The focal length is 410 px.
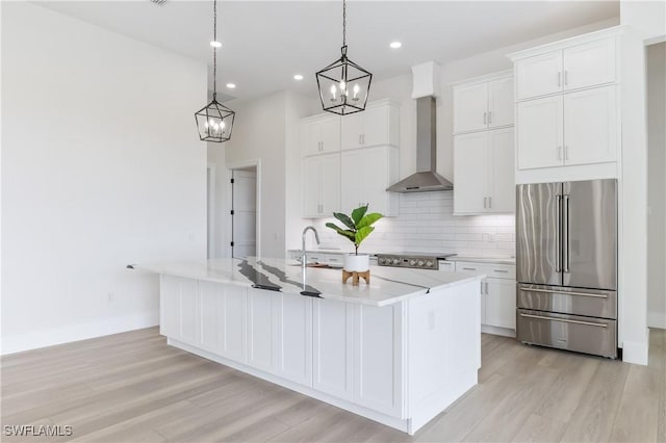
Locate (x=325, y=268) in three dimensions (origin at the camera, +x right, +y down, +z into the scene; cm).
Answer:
(-7, 43, 374)

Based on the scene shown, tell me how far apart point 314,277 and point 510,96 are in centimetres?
323

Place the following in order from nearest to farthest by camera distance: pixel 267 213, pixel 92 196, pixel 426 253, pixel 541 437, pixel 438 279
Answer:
pixel 541 437
pixel 438 279
pixel 92 196
pixel 426 253
pixel 267 213

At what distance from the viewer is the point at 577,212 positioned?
12.8 ft

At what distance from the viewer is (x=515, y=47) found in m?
5.05

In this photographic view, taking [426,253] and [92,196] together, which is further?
[426,253]

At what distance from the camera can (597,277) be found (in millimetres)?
3797

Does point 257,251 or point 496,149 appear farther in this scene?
point 257,251

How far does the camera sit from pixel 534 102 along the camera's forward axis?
4203 millimetres

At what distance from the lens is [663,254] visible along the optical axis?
4848mm

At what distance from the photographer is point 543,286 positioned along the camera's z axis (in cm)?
409

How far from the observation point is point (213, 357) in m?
3.71

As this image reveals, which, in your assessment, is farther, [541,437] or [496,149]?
[496,149]

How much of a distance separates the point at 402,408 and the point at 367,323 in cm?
50

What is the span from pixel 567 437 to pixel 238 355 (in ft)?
7.67

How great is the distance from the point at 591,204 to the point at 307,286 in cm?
291

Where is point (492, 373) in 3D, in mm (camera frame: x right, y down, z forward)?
(1311, 1251, 3389)

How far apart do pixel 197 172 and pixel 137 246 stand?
126cm

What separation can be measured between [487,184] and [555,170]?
2.84ft

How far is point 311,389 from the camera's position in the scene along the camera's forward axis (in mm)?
2912

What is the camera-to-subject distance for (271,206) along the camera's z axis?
6852 millimetres

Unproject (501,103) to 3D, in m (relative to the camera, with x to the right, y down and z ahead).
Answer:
(1.92, -1.35, 4.72)

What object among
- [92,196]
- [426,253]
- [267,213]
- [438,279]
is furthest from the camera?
[267,213]
